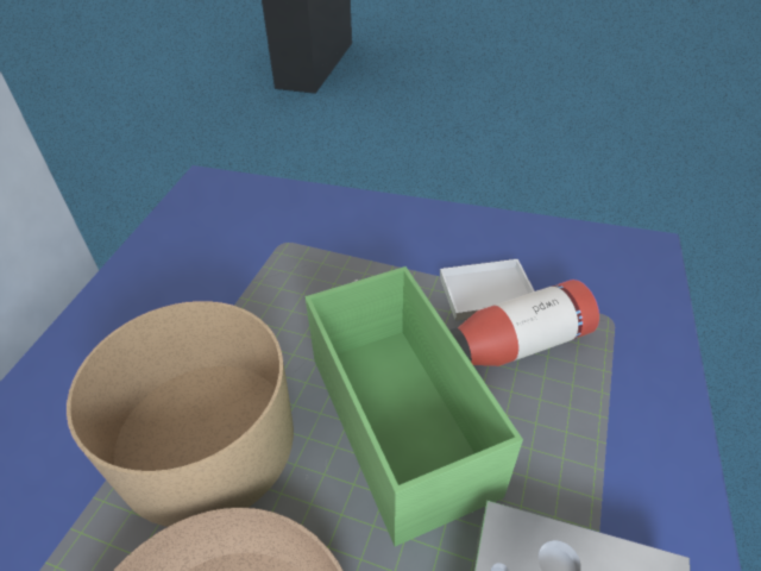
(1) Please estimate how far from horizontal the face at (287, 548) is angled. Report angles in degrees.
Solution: about 63 deg
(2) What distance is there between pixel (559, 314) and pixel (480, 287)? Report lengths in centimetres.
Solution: about 9 cm
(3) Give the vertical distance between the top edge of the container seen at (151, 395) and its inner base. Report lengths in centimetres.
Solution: about 7 cm
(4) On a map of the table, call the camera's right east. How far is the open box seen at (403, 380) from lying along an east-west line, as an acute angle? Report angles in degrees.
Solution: about 67 deg
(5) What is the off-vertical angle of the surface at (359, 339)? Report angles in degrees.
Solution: about 1 deg
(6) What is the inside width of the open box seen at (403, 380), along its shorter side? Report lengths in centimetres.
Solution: about 7 cm
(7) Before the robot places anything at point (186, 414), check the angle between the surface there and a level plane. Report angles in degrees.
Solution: about 0 deg
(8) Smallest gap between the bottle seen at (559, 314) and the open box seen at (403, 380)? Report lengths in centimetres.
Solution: about 1 cm
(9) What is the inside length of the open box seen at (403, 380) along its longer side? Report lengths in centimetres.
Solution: about 14 cm
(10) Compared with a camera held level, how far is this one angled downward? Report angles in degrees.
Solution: about 45 deg
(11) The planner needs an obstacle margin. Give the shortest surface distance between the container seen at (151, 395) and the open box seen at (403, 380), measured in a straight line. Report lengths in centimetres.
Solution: about 3 cm
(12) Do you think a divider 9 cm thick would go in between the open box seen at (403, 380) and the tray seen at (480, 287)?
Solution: nope
